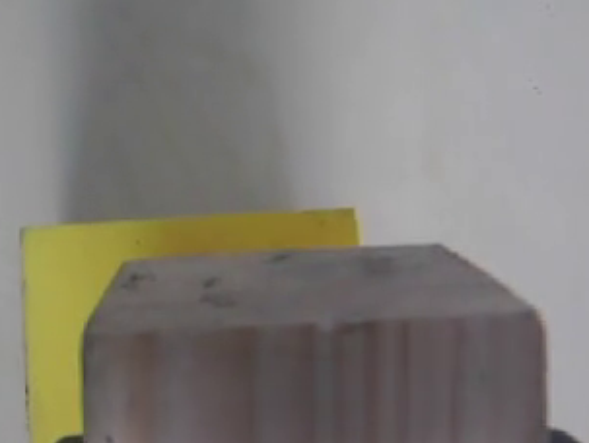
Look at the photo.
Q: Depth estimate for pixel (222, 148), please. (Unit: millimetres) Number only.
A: 321
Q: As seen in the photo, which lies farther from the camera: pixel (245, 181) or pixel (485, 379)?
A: pixel (245, 181)
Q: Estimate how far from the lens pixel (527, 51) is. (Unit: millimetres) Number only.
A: 342
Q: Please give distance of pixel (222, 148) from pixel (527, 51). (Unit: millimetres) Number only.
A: 115
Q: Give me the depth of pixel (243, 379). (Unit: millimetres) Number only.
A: 92
